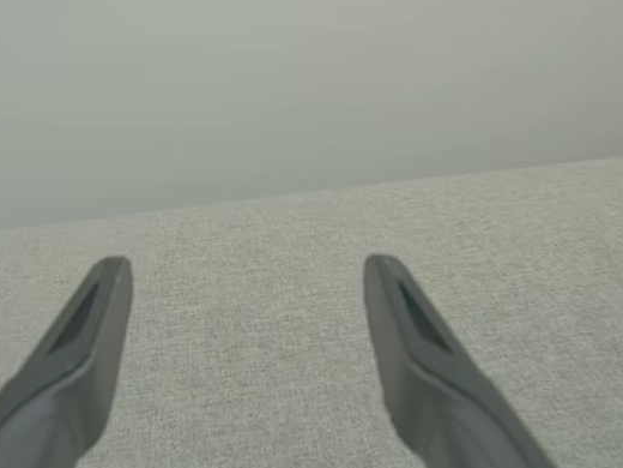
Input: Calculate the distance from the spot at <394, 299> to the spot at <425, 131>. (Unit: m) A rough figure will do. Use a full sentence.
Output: The actual distance between the spot at <394, 299> and the spot at <425, 131> is close to 0.58 m.
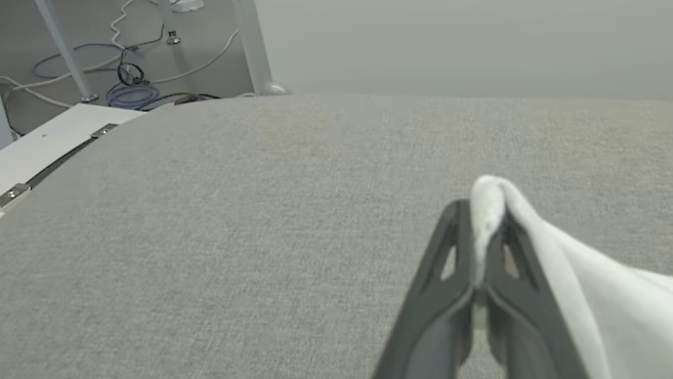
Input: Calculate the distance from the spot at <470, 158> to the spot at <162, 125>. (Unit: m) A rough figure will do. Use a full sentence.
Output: The actual distance between the spot at <470, 158> and the spot at <162, 125> is close to 0.26 m.
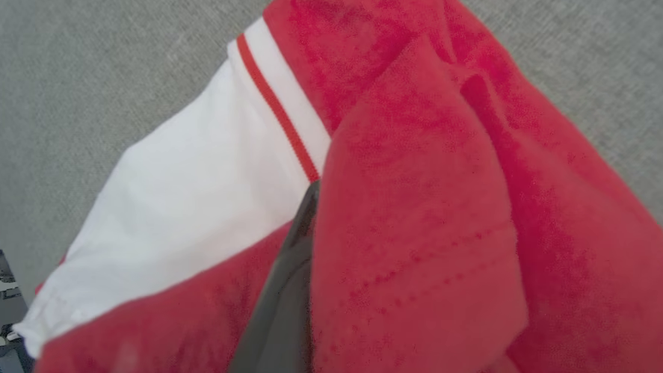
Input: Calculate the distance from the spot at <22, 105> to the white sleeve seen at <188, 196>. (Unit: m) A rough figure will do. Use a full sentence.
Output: The actual distance between the spot at <22, 105> and the white sleeve seen at <188, 196> is close to 0.14 m.
